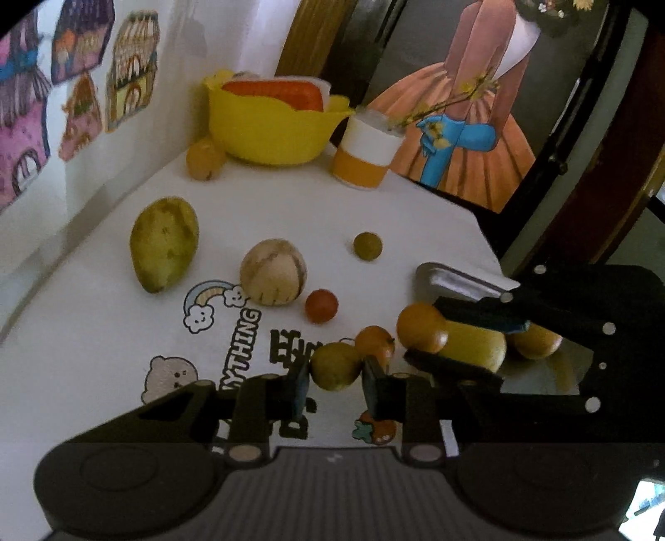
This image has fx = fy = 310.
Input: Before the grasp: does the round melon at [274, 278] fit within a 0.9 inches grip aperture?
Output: nope
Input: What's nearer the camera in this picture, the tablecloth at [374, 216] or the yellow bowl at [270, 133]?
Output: yellow bowl
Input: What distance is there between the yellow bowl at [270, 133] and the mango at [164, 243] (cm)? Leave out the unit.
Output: 21.1
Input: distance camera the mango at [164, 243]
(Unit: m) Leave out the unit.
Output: 0.174
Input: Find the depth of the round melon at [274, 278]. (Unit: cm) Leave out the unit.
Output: 20.1
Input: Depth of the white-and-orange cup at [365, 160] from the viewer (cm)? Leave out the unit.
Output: 39.2
